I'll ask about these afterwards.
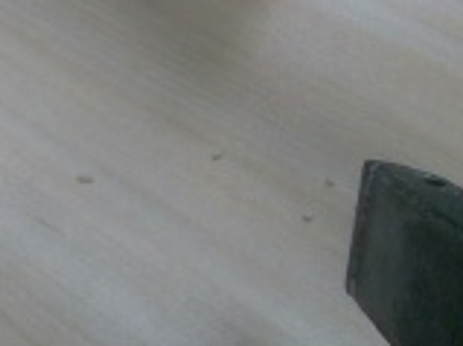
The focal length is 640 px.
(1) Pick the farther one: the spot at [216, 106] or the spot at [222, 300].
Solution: spot at [216, 106]
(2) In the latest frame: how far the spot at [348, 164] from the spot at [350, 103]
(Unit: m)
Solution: 0.02
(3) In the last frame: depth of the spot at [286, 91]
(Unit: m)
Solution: 0.16
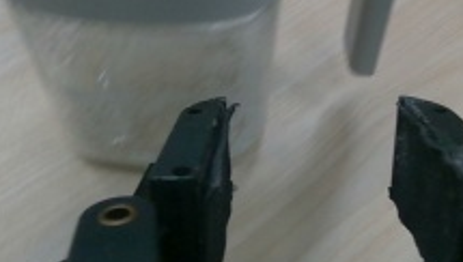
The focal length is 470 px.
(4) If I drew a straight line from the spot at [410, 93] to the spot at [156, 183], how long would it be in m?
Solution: 0.14
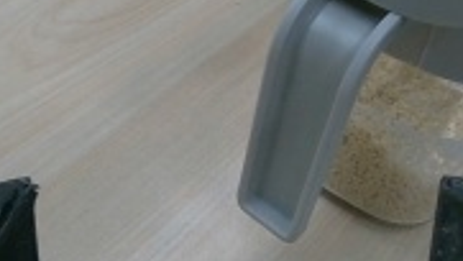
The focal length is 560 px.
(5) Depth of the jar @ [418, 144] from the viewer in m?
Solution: 0.16
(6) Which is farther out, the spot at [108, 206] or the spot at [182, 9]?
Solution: spot at [182, 9]
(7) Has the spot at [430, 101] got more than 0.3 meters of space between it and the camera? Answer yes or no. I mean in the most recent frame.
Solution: no
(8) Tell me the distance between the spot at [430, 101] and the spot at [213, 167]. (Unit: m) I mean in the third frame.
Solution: 0.08
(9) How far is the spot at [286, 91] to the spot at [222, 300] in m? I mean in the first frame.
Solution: 0.06
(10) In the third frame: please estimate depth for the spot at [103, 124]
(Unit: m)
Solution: 0.22
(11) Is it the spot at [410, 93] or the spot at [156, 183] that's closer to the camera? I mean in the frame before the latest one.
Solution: spot at [156, 183]
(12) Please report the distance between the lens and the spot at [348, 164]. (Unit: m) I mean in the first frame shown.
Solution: 0.16
